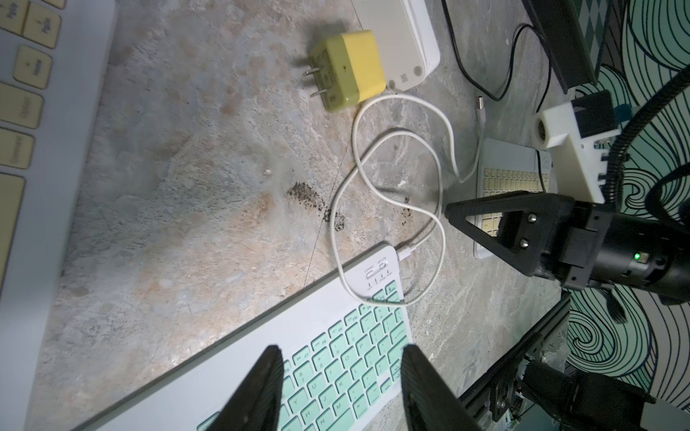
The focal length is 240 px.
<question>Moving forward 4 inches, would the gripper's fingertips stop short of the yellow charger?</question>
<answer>yep</answer>
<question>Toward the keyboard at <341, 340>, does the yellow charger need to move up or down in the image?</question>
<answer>down</answer>
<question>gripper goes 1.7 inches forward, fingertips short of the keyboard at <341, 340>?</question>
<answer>yep</answer>
